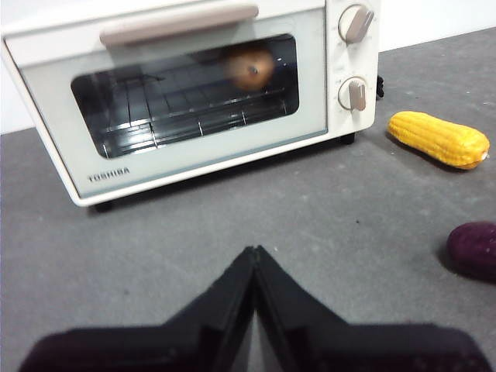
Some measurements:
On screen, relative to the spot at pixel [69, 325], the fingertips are higher.
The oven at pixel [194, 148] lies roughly 0.28m from the fingertips.
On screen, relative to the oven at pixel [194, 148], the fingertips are lower.
